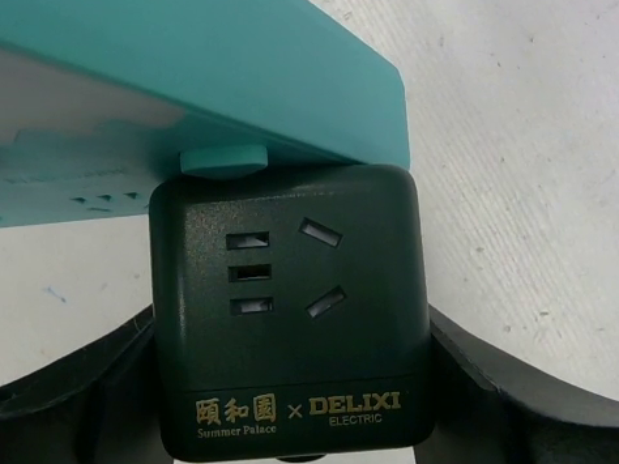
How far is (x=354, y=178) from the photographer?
106 millimetres

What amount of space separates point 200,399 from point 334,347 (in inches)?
1.09

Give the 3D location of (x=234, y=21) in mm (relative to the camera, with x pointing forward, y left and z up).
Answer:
(80, 12, 33)

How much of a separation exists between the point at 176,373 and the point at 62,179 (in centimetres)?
4.5

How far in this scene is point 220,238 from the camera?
0.335 ft

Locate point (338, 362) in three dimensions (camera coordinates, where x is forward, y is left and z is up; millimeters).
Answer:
(99, -6, -25)

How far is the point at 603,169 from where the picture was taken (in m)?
0.241

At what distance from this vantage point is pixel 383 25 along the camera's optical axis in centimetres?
25.0

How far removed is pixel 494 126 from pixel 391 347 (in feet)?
0.586

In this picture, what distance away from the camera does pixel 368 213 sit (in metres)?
0.104

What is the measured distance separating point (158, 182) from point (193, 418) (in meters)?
0.051

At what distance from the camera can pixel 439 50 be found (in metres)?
0.247

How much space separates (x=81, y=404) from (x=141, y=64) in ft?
0.161

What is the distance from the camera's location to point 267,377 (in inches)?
3.87

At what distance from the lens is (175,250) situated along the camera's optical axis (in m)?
0.102

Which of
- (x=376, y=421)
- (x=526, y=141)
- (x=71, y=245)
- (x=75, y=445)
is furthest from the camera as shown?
(x=71, y=245)

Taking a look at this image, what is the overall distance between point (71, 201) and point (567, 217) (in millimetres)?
218

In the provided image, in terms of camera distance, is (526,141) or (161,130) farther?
(526,141)

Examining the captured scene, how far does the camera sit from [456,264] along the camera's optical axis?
0.840ft

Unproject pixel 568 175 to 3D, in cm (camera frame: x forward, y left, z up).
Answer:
(24.4, -12.2, 2.6)

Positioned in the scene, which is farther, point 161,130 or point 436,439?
point 436,439

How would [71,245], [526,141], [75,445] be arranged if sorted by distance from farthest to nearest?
[71,245] > [526,141] > [75,445]
